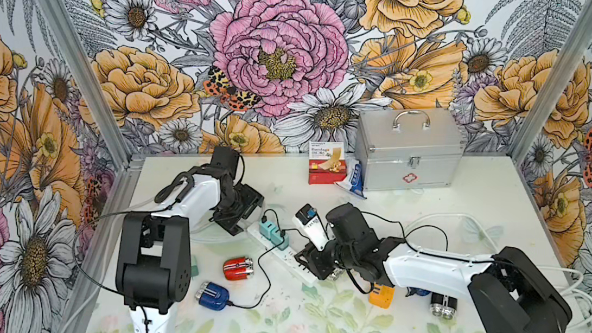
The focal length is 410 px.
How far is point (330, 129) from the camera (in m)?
1.21
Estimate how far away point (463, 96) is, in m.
1.13
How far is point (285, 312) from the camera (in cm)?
92.6
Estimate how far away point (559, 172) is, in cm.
107.9
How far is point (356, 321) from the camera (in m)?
0.91
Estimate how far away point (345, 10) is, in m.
0.94
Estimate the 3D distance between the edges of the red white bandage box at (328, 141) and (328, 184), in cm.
14.7
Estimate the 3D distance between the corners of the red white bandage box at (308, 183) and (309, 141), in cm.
14.0
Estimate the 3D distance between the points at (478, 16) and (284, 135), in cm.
58.4
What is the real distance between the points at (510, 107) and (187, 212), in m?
0.95
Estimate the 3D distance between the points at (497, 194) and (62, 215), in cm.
112.5
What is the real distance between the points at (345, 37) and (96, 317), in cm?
86.4
